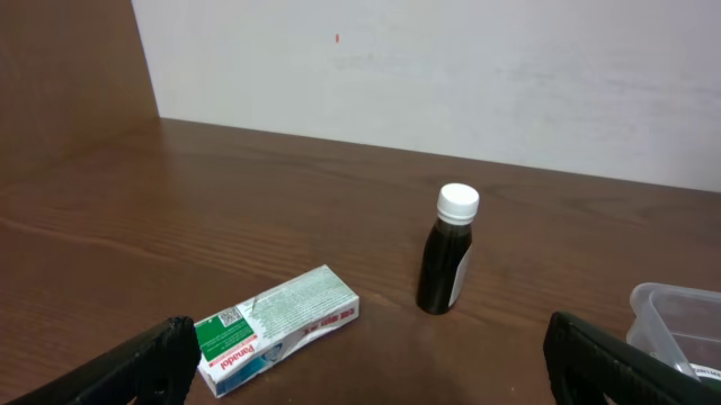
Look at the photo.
**Suppose the image is cut in two down the middle and only the right piece is saved. Is the part of the container at pixel (671,341) in the saved piece?
Options: yes | no**
yes

**Should the operator aim the camera further left or right to frame the container at pixel (671,341) in the middle?
Options: left | right**
right

